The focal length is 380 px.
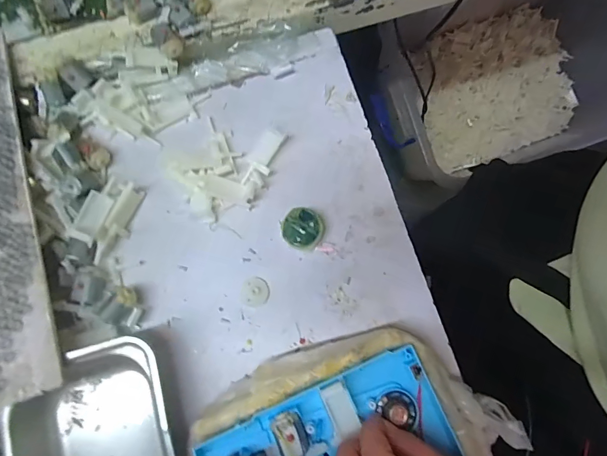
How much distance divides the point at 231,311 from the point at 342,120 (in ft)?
0.629

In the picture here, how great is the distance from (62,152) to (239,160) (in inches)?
5.52

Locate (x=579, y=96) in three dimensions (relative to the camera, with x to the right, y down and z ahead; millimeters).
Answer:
(649, -308, 904)

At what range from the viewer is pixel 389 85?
27.61 inches

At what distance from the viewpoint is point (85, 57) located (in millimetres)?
339

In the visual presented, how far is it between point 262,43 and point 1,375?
0.329 metres

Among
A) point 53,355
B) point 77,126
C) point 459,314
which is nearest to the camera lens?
point 53,355

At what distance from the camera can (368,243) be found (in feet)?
1.065

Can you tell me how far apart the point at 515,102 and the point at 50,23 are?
35.95 inches

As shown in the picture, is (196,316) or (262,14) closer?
(196,316)

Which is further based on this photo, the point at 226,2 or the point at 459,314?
the point at 459,314

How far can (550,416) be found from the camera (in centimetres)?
33.9

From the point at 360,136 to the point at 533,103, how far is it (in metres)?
0.768

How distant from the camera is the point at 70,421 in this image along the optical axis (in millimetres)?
293

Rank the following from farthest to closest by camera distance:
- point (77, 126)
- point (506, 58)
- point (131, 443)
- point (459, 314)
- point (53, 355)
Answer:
point (506, 58) → point (459, 314) → point (77, 126) → point (131, 443) → point (53, 355)

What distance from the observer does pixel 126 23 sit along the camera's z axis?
0.345 metres

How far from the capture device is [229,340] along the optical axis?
308 millimetres

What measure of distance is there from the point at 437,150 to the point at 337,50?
1.954ft

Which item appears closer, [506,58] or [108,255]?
[108,255]

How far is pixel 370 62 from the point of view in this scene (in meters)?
0.694

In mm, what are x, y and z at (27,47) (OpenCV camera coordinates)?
(-243, -159, 339)

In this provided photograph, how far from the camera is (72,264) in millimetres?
295

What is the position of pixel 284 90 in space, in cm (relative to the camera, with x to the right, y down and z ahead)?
(-1.7, -12.6, 35.1)
